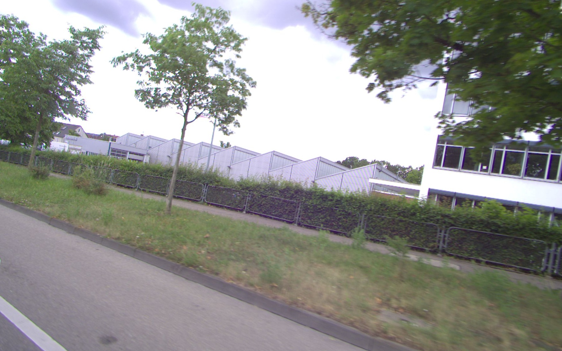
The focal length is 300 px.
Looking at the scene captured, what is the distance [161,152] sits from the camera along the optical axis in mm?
68758

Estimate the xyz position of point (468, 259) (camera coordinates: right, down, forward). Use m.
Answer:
(5.49, 2.36, 8.70)

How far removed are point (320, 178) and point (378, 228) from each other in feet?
122

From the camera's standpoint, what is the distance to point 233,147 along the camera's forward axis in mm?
57456

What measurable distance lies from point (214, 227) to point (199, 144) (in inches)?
2270

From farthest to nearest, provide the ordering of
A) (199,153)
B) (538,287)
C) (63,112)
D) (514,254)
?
(199,153) → (63,112) → (514,254) → (538,287)

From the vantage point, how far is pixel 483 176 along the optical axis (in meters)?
19.7

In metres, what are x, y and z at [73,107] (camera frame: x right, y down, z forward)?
(-8.65, -2.70, 12.55)

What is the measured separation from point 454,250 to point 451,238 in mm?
343

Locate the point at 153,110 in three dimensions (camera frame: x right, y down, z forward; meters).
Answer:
(-3.68, -1.80, 8.70)

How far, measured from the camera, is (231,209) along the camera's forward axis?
13349mm

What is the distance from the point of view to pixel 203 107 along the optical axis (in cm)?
817

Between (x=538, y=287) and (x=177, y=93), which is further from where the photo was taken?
(x=177, y=93)

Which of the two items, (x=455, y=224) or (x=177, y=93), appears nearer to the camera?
(x=177, y=93)

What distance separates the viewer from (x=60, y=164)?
21.1 meters

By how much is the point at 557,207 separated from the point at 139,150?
2748 inches

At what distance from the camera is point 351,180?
146 ft

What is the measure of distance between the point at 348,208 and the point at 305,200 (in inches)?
68.6

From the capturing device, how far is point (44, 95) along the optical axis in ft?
37.3

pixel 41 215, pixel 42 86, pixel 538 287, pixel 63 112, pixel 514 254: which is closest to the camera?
pixel 538 287

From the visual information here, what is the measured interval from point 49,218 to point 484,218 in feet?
36.4

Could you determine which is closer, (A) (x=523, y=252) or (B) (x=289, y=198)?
(A) (x=523, y=252)

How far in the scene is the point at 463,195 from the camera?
20043 mm
